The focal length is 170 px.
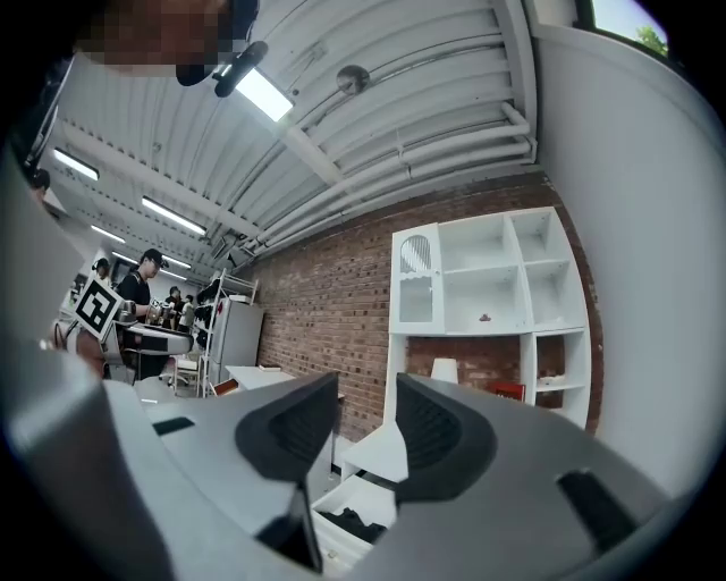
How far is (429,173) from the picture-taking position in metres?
1.213

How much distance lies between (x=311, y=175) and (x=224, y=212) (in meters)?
1.868

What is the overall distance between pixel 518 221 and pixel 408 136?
127.1 centimetres

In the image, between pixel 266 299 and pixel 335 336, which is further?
pixel 266 299

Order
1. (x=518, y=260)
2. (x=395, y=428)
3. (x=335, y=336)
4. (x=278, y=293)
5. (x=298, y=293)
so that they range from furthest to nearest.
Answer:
(x=278, y=293), (x=298, y=293), (x=335, y=336), (x=395, y=428), (x=518, y=260)

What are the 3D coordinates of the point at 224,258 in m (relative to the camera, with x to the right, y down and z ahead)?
(-3.621, -0.810, 3.616)

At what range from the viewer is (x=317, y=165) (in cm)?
146.8

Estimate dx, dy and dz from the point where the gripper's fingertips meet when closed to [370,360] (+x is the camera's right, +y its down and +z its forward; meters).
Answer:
(0.041, 0.504, 1.193)

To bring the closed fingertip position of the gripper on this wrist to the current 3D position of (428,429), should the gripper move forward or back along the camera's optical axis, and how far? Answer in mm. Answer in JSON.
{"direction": "back", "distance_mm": 35}

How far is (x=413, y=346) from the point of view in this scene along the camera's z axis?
1.151m

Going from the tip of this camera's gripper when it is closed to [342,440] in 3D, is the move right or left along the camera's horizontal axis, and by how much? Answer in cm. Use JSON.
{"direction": "left", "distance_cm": 19.8}

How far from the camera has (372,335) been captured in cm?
135.6

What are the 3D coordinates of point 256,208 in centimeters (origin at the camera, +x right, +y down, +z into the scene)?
(-178.8, -133.9, 238.5)

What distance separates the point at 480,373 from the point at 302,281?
2.052m

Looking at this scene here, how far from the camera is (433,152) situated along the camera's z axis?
1039 mm

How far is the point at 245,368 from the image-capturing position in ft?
5.427

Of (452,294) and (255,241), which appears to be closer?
(452,294)

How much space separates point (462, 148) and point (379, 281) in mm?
1336

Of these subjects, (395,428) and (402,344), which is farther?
(402,344)

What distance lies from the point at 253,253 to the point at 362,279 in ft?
8.666

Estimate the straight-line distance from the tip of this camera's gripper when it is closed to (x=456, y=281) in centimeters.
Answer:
103.3

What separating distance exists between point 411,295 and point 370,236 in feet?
3.226

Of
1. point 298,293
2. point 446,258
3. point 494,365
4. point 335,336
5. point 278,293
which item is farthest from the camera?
point 278,293

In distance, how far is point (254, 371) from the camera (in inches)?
63.99

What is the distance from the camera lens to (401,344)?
1.051 metres

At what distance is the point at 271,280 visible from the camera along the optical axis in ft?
8.682

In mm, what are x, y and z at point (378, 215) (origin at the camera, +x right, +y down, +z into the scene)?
(131, -800, 1746)
